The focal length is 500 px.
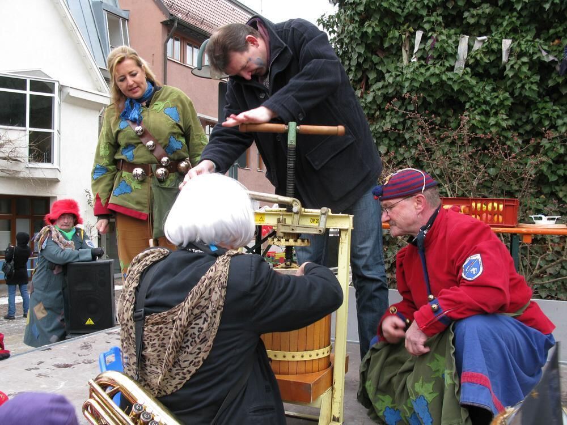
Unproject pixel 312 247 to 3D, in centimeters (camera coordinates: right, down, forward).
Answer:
(15, 18, 260)

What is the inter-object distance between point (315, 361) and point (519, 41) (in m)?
4.99

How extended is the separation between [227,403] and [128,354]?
1.12ft

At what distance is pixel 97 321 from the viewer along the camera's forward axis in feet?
16.6

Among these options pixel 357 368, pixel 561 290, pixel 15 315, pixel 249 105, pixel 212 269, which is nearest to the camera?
pixel 212 269

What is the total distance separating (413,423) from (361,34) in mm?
5109

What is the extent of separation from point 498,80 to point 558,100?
679 millimetres

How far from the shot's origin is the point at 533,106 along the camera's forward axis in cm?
560

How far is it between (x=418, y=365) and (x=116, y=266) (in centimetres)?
1670

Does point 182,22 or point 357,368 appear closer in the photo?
point 357,368

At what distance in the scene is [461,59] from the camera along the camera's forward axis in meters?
5.77

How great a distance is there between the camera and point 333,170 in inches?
94.8

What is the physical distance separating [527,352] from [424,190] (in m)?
0.76

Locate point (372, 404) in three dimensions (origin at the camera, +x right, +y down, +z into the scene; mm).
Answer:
(411, 883, 2307)

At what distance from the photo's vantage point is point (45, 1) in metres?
15.1

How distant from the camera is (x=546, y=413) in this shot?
0.75 m

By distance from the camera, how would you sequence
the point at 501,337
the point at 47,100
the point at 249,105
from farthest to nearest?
the point at 47,100 > the point at 249,105 > the point at 501,337

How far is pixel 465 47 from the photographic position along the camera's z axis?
5.77 metres

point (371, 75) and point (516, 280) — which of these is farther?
point (371, 75)

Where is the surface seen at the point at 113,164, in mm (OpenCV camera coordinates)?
(-1128, -317, 3320)

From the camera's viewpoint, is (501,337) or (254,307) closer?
(254,307)

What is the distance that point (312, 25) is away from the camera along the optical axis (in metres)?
2.32

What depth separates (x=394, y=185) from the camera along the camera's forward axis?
2203 millimetres
